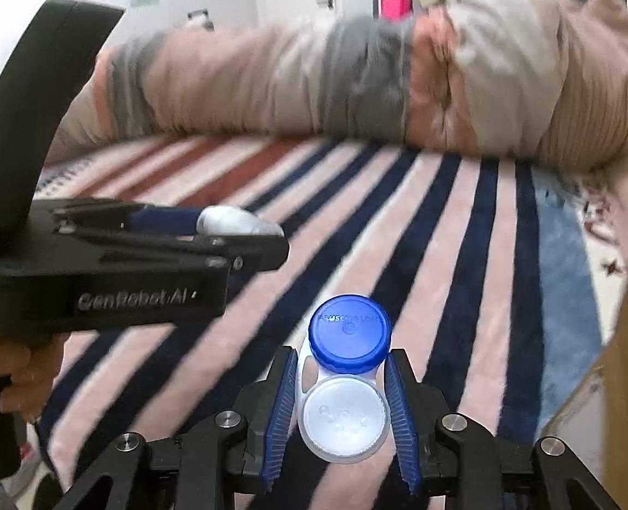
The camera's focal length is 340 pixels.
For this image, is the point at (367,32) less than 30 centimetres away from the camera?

nope

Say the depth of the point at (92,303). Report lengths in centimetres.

7.6 centimetres

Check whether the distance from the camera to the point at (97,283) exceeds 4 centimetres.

yep

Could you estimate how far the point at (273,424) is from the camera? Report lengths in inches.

3.0 inches

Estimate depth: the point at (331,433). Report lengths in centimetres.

9.0 centimetres

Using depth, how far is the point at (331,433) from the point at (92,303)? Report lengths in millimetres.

78 millimetres

